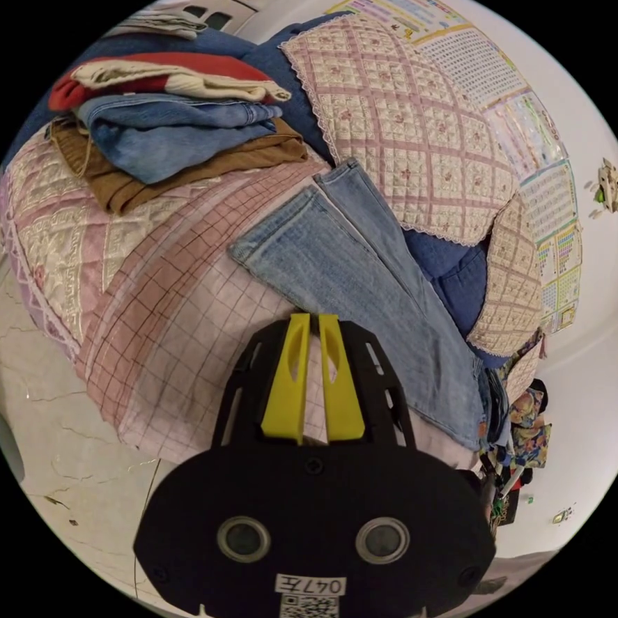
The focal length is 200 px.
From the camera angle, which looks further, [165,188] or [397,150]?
[397,150]

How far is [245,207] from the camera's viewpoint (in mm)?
230

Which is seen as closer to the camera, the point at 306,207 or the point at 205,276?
the point at 205,276

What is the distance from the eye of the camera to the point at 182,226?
0.564 feet

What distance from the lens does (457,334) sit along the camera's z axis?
79.7cm

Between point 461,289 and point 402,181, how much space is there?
1.902 feet

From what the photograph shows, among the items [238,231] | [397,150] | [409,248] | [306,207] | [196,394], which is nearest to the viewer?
[196,394]

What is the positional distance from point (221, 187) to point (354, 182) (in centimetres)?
42.0

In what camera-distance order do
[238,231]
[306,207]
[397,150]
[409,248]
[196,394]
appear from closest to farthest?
1. [196,394]
2. [238,231]
3. [306,207]
4. [397,150]
5. [409,248]

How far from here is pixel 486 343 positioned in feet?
2.81

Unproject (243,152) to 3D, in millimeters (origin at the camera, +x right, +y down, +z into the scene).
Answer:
(-118, -278, 274)

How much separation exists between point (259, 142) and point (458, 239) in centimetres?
73.5

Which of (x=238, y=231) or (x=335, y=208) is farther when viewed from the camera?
(x=335, y=208)

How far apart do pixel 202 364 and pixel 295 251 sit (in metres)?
0.18

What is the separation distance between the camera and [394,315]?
0.37 meters

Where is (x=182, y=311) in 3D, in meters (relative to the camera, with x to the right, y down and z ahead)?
(-0.104, 0.002, 0.143)

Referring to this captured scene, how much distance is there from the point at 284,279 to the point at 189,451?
0.664 ft

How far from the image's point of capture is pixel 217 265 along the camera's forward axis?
178 millimetres

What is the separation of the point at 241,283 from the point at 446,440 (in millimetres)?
630

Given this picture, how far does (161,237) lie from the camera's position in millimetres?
155

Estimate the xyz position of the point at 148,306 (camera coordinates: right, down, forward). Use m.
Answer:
(-0.131, -0.003, 0.129)

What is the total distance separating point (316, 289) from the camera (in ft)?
0.84

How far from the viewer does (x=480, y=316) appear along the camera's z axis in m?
0.77
